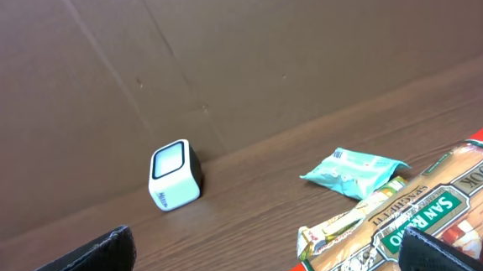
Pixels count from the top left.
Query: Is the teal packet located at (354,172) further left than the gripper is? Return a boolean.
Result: False
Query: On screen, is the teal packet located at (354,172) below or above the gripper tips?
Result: Above
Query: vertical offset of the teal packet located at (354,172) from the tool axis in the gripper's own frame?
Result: Down: 12.1 cm
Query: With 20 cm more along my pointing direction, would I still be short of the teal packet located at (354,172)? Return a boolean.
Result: True
